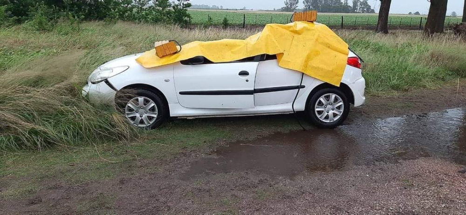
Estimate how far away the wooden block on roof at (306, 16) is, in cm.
610.2
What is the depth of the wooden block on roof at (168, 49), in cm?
550.4
